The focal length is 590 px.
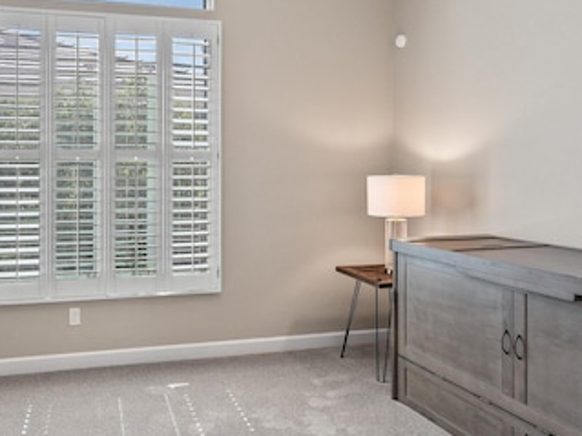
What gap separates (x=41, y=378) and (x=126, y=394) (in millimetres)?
613

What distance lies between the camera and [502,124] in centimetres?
361

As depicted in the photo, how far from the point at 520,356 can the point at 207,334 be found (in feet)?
6.60

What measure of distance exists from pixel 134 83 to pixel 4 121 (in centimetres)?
85

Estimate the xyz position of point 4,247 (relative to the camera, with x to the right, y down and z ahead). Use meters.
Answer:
(-1.73, 0.18, 3.32)

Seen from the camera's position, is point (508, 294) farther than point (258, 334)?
No

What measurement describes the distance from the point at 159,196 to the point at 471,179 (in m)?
1.94

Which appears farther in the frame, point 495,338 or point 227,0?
point 227,0

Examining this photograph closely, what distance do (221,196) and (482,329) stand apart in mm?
1812

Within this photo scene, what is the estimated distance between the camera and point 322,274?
4.37 m

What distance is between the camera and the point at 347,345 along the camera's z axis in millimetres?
4461

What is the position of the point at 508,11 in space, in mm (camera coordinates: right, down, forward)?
(1183, -1164, 3524)

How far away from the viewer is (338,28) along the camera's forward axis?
4.30 meters

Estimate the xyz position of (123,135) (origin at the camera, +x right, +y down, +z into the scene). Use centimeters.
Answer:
(-107, -53, 361)

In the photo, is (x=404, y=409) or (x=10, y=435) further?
(x=404, y=409)

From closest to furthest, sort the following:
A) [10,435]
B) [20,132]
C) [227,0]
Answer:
[10,435] < [20,132] < [227,0]

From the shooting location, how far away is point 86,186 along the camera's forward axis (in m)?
3.52

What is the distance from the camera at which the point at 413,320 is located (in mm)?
3367

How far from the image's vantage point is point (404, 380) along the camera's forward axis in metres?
3.46

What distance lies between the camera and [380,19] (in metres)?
4.45

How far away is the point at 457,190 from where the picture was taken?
398 cm

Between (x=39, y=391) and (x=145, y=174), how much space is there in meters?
1.46

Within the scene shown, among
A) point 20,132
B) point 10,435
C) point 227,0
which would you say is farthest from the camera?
point 227,0
